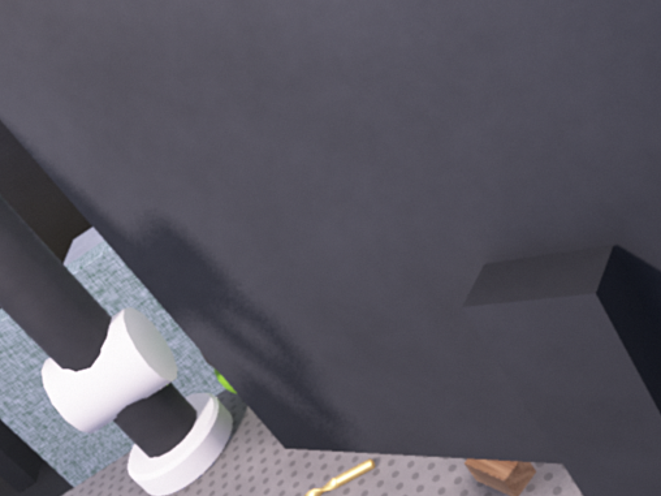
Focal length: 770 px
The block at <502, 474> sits 56.7 cm from the camera.
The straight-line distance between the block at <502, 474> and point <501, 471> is 0.3 cm.
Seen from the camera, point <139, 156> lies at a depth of 37.7 cm.
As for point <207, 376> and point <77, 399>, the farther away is point <207, 376>.
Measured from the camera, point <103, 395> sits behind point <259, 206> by 43.4 cm.
